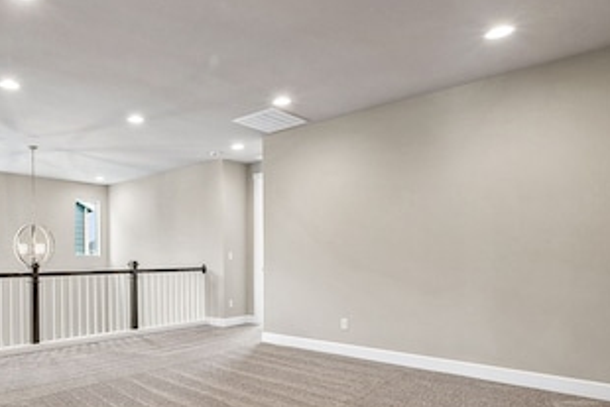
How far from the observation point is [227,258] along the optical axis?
7.15 metres

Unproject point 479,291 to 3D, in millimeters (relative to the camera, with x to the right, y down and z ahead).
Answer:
(1463, 856, 4640)

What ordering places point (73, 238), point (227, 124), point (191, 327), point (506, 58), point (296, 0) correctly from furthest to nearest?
point (73, 238) > point (191, 327) > point (227, 124) > point (506, 58) > point (296, 0)

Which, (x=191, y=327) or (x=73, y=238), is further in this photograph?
(x=73, y=238)

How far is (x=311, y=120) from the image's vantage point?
18.6 ft

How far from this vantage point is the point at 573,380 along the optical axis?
13.7 ft

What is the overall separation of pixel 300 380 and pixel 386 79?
2847 mm

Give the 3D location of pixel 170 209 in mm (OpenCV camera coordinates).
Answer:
(-2512, 112, 7797)

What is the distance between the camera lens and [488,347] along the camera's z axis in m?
4.53

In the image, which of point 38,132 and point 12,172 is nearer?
point 38,132

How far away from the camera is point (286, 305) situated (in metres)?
5.73

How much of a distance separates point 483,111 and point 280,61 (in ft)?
6.56

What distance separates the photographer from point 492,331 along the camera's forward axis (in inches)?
178

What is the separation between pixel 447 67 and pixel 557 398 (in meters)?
2.81

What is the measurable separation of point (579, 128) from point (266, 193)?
10.2 ft

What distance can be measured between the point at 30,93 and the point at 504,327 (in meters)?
4.82

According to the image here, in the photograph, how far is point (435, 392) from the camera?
4.02 m

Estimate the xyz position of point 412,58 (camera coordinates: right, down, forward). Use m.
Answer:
(0.73, -1.12, 4.12)

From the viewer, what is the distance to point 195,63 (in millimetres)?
3696

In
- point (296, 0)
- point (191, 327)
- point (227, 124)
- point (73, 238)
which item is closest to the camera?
point (296, 0)

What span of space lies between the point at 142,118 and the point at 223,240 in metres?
2.75

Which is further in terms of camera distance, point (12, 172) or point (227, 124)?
point (12, 172)

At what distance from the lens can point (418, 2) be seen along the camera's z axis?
10.7ft
